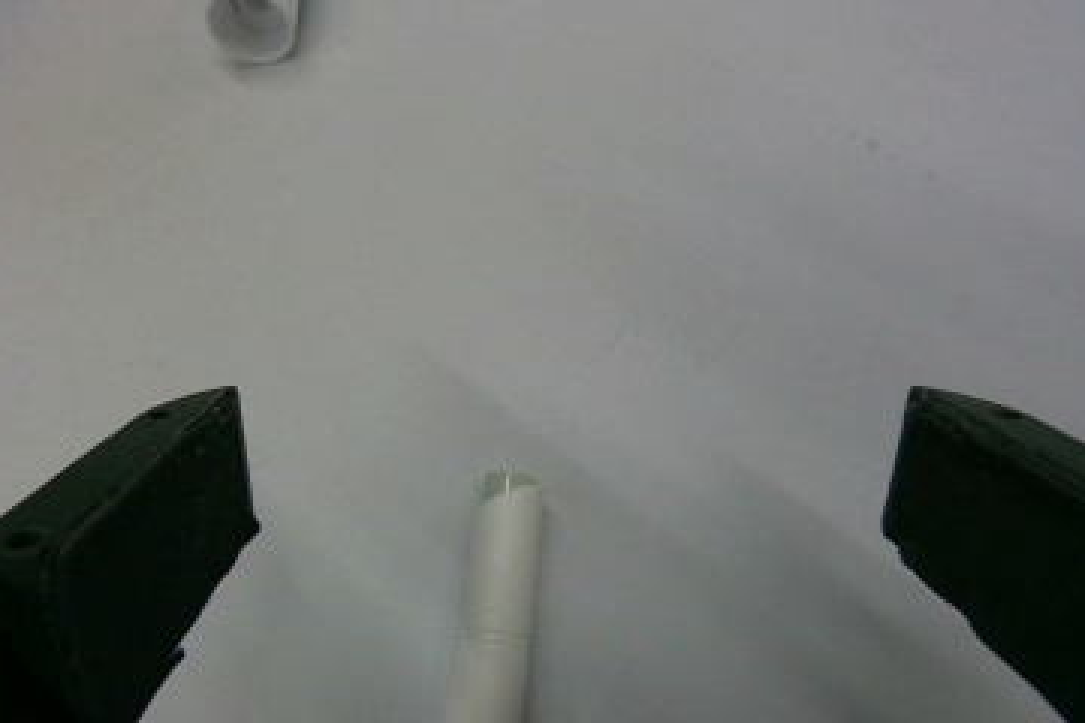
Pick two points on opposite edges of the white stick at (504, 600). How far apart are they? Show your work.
Physical span ≈ 1.2 cm
Endpoints: (466, 595), (532, 605)
Span in the image = √((532 − 466)² + (605 − 595)²) = 67 px
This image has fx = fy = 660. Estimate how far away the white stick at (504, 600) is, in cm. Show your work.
Distance = focal length × physical span ÷ span in the image = 660 × 1.2 ÷ 67 = 11.8 cm
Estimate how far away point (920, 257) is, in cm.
14.2
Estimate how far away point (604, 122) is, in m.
0.17
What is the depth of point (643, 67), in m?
0.18
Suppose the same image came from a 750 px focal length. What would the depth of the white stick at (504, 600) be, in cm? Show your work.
Distance = focal length × physical span ÷ span in the image = 750 × 1.2 ÷ 67 = 13.4 cm
